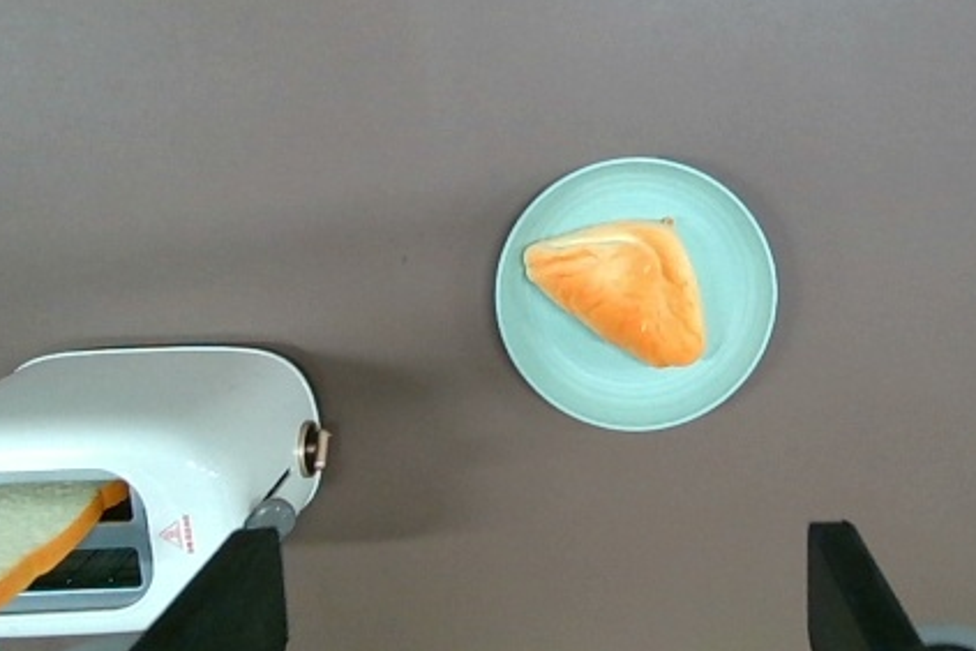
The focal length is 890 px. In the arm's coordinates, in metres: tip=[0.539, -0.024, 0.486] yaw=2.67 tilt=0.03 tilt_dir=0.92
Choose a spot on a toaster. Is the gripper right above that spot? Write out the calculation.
Toaster: at (213, 435)
Going straight down, the gripper lands at: (603, 179)
Gap right in the picture ≈ -0.234 m
Gap up in the picture ≈ -0.133 m
Picture right, in the arm's axes = (cos(yaw), sin(yaw)) = (cos(2.67), sin(2.67)) = (-0.891, 0.454)
Picture up, in the arm's axes = (-sin(yaw), cos(yaw)) = (-0.454, -0.891)
Move = gap right × picture right + gap up × picture up = -0.234 × (-0.891, 0.454) + (-0.133) × (-0.454, -0.891) = (0.269, 0.012) m
New position = tip + move = (0.539, -0.024) + (0.269, 0.012) = (0.808, -0.012) m
Distance to move = √(0.269² + 0.012²) = 0.269 m
Lined up (within 0.02 m)? 0.269 ≥ 0.02, so no
